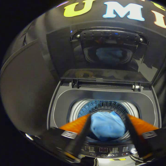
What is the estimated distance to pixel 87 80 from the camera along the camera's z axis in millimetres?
282

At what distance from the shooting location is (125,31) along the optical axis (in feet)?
0.36

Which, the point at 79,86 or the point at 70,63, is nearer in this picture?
the point at 70,63

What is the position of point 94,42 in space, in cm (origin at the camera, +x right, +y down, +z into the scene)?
(1.8, -11.4, 16.0)

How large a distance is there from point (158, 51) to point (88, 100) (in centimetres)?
30.0

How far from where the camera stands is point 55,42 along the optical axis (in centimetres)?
18.5

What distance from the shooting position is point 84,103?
0.901ft

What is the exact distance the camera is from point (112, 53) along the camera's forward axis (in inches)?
6.81

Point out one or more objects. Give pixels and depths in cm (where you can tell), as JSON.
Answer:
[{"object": "blue garment", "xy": [107, 125]}, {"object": "washing machine", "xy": [58, 108], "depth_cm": 27.1}, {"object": "lid", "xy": [108, 53], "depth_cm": 17.6}, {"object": "drum", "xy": [103, 106]}]

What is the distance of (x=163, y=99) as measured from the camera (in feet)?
1.48

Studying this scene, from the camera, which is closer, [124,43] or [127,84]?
[124,43]

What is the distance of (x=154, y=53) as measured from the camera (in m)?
0.12

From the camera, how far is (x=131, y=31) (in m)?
0.10

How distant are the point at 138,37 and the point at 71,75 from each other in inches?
10.11

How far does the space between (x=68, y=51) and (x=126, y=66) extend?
18.1 centimetres

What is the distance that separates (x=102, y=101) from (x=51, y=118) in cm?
21.2

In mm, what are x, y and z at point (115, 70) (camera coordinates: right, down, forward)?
(98, -47, 217)
